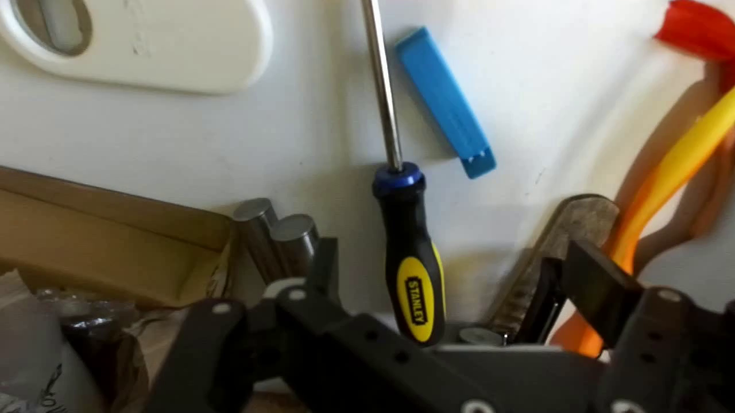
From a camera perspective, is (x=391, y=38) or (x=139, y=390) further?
(x=139, y=390)

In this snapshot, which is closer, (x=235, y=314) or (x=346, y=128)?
(x=235, y=314)

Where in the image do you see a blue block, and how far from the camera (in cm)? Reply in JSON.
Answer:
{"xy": [445, 103], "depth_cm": 15.9}

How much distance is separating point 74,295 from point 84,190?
0.193 feet

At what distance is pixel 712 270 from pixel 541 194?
0.077m

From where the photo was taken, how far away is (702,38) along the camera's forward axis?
0.478ft

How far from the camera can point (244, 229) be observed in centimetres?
18.6

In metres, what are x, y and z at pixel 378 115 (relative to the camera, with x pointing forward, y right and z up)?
(0.173, 0.003, 0.038)

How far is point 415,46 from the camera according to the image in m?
0.150

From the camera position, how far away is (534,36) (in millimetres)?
153

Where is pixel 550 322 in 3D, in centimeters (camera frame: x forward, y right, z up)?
(19.0, 8.1, -5.2)

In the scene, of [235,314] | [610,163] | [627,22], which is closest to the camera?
[235,314]

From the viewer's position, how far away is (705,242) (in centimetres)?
17.6

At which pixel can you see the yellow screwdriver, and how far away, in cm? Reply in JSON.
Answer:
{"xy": [415, 275], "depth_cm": 18.4}

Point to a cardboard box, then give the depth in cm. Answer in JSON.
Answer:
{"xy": [115, 234], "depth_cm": 19.6}

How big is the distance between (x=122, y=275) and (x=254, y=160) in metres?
0.073

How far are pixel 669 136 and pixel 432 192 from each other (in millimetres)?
97

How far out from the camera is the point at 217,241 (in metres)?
0.208

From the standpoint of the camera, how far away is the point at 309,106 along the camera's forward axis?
6.78 inches

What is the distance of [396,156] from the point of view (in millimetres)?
169
